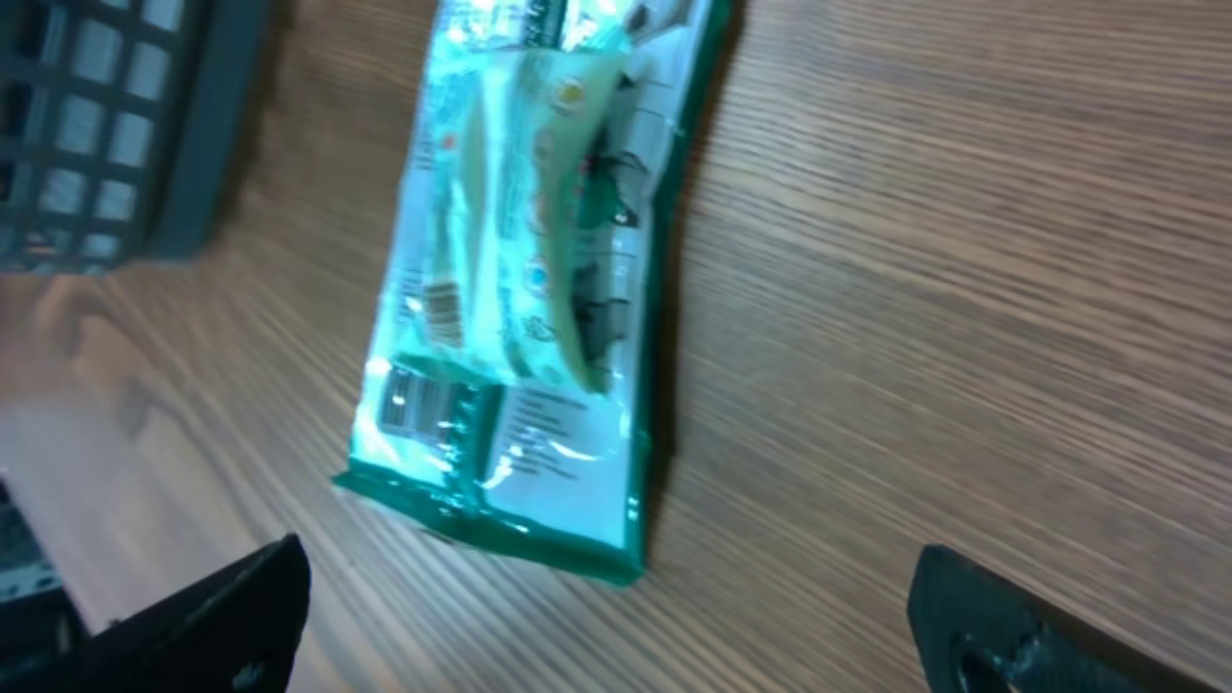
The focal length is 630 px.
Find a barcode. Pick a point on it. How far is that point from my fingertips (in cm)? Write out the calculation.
Where the fingertips would meet: at (608, 574), depth: about 9.5 cm
Barcode: at (443, 305), depth: about 20.9 cm
Ahead = object depth - fingertip depth = 20.9 - 9.5 = 11.4 cm
Right of the fingertips: about -5.5 cm
Down from the fingertips: about -4.8 cm
Total distance = sqrt(ahead^2 + right^2 + down^2) = sqrt(11.4^2 + (-5.5)^2 + (-4.8)^2) = 13.5 cm
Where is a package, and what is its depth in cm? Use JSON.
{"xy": [507, 462], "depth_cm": 22.9}
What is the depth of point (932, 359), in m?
0.17
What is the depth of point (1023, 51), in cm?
16.4
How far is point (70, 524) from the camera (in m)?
0.46
